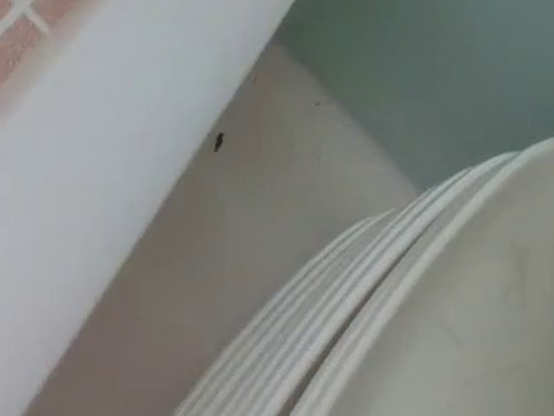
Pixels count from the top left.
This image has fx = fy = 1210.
Query: From the camera's point of view, which is nearer: point (0, 30) or point (340, 150)? Answer in a sentence.
Result: Point (0, 30) is closest.
Query: Along the viewing direction, how far away is point (514, 47)? Answer in a sentence.
Result: The depth is 0.321 metres.
Query: how far is point (113, 156) from point (0, 30) in real life
Tell me briefly.
Result: Approximately 0.180 metres.
Query: From where this photo was taken, how far away is point (113, 156)? Tell me briefly.
Result: 0.133 metres from the camera.
Query: From where this photo was taken, how far away is point (178, 299)? Tell me briefly.
Result: Estimated at 0.313 metres.
Query: Camera distance of point (245, 199)? Tell me briefly.
Result: About 0.337 metres.
